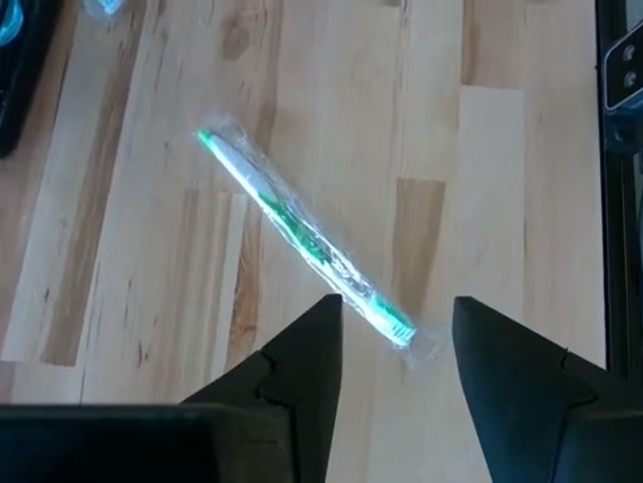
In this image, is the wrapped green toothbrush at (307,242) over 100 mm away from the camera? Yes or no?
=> yes
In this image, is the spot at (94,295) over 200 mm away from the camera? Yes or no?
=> yes
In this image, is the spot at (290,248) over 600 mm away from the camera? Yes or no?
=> no
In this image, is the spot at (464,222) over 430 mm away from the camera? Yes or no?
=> no
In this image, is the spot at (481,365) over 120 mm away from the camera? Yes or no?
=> no
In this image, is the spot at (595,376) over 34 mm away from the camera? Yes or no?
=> yes
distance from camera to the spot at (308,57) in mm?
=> 295 mm
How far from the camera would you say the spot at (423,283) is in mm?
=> 260 mm
